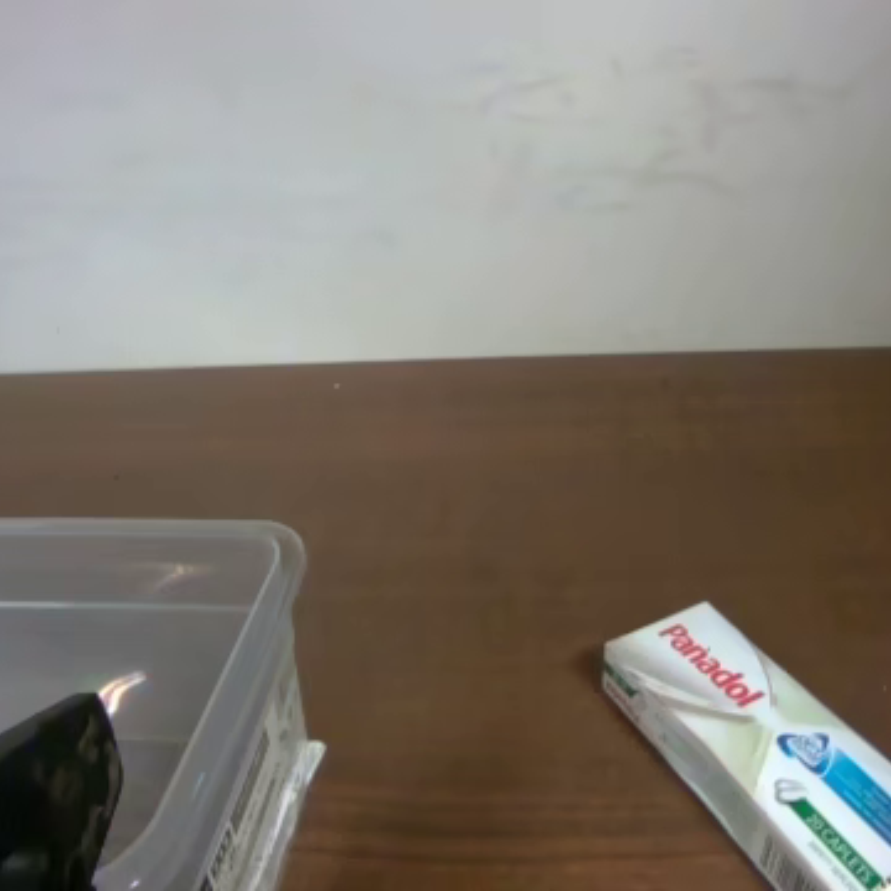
In this image, how far are the gripper's fingertips from the white cardboard Panadol box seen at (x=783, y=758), in millimeters?
About 196 millimetres.
